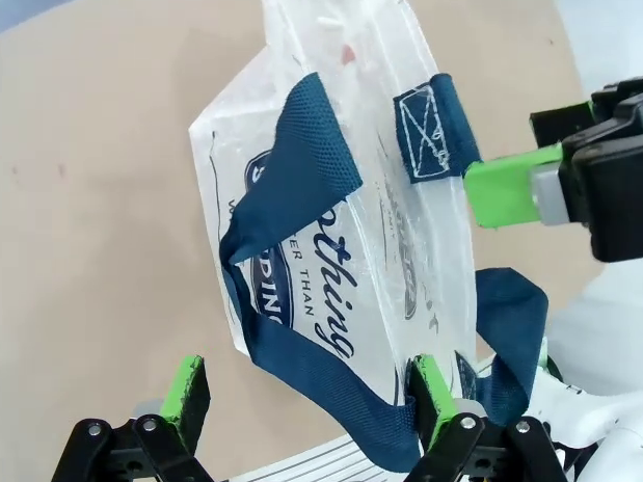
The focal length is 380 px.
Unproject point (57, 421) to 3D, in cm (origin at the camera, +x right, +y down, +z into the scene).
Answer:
(-31.3, 21.2, 33.0)

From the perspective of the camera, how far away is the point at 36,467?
12.60 inches

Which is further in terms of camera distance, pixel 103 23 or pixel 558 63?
pixel 558 63

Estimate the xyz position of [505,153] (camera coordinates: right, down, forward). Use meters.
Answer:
(0.261, -0.126, 0.482)

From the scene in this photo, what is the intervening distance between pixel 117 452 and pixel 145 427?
0.040ft

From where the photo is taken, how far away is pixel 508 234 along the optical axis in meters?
0.500

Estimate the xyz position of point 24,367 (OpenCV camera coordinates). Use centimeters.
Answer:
(-33.7, 14.2, 31.4)

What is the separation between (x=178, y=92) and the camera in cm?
34.3

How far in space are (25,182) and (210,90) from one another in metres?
0.220

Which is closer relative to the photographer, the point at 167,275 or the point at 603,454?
the point at 167,275

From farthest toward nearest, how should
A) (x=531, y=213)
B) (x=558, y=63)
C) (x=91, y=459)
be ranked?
(x=558, y=63), (x=531, y=213), (x=91, y=459)

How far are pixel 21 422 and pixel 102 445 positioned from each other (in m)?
0.419

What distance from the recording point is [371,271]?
132mm

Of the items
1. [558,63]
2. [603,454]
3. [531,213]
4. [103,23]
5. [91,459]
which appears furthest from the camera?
[558,63]

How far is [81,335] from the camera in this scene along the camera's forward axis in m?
0.336

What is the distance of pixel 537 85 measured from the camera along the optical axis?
497 mm

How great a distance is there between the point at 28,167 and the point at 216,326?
0.877ft

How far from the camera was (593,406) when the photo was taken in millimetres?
494

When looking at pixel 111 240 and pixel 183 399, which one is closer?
pixel 183 399

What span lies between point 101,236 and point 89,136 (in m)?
0.103

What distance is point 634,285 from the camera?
2.343 ft

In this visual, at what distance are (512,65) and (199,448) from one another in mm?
679

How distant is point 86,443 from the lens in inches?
3.07
